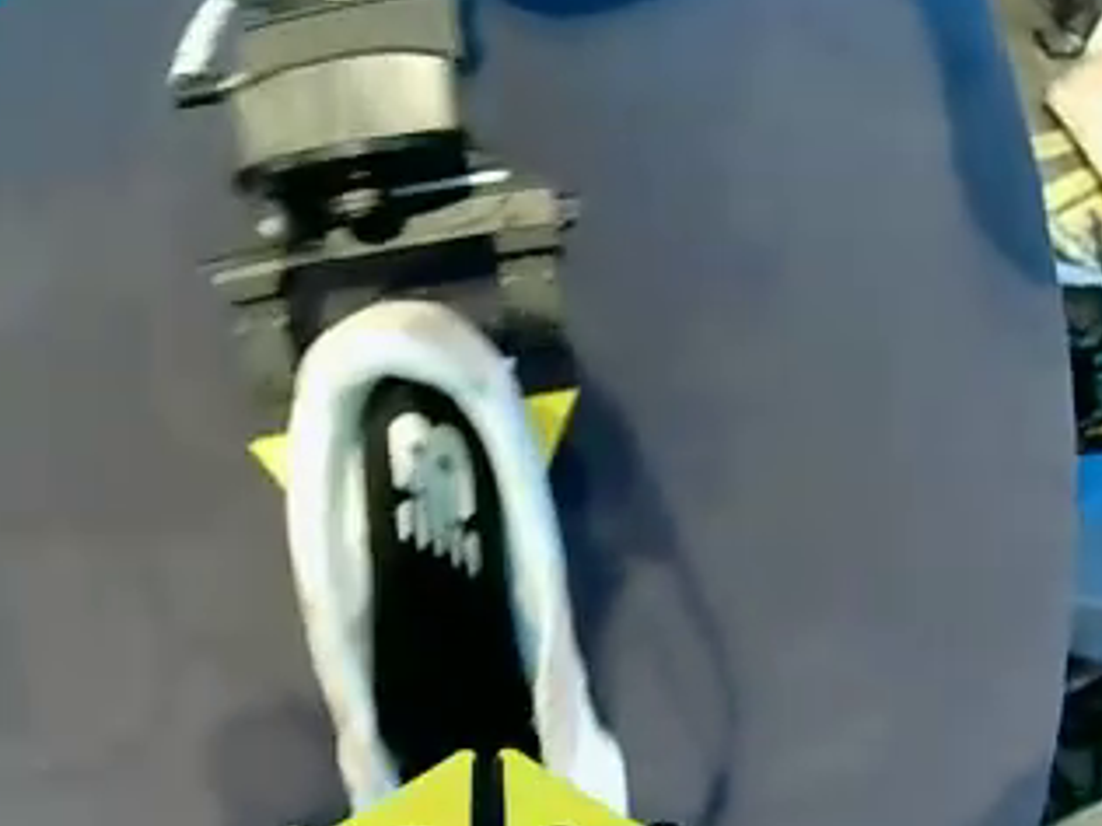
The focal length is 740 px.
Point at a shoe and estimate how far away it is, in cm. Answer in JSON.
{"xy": [421, 523], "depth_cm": 27.5}
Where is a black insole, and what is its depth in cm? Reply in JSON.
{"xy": [446, 596], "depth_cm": 27.3}
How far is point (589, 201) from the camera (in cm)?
32.0
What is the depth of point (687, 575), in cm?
31.4
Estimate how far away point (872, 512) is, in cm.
31.4
